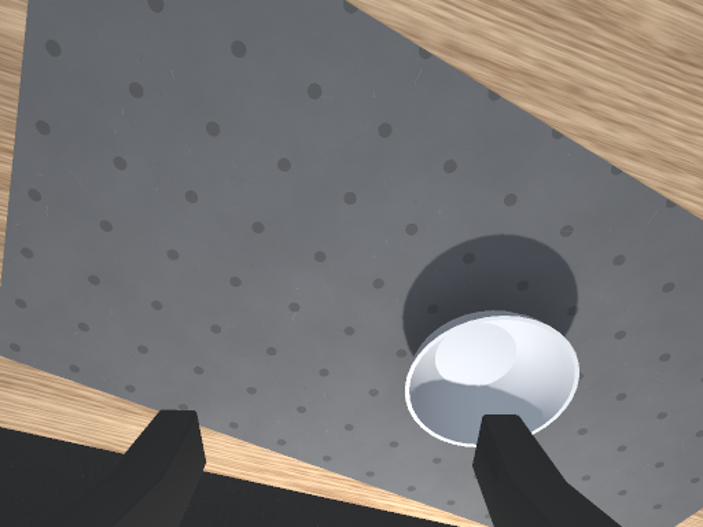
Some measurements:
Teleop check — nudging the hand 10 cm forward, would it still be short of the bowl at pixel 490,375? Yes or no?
yes
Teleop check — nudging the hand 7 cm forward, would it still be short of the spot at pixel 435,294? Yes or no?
yes
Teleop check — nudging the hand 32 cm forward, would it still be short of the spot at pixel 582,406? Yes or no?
no
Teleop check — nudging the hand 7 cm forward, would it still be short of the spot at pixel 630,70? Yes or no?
yes
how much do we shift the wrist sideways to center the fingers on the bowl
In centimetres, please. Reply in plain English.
Probably 11.4 cm to the right.
